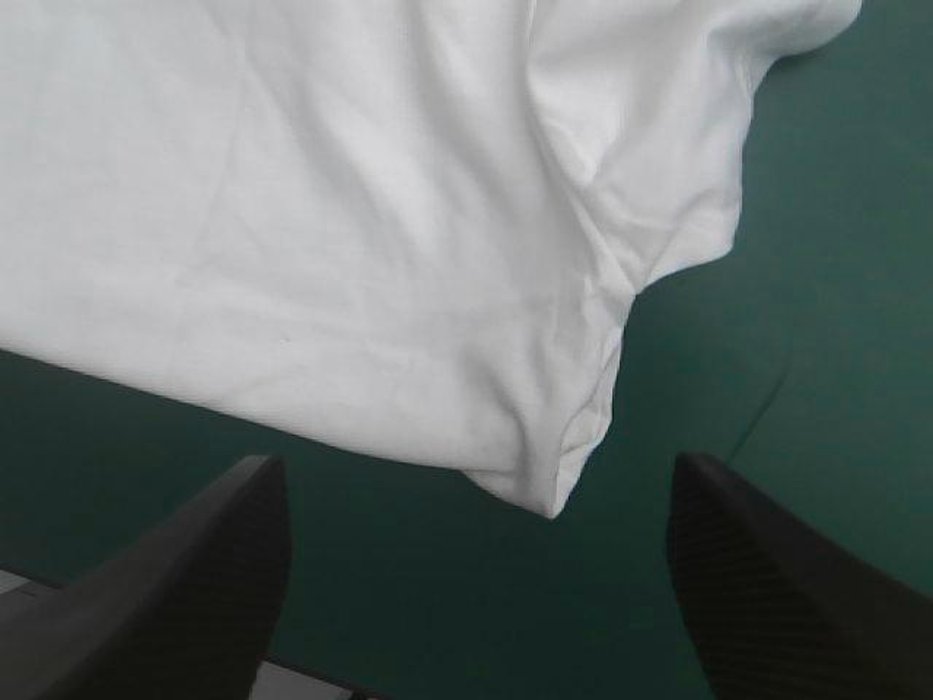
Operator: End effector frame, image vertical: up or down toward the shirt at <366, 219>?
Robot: up
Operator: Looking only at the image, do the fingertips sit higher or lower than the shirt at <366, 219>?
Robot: lower
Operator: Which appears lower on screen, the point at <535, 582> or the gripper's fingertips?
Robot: the point at <535, 582>
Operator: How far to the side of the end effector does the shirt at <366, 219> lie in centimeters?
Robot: left: 3.4cm
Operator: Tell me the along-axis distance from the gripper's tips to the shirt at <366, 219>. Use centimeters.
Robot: 13.2cm
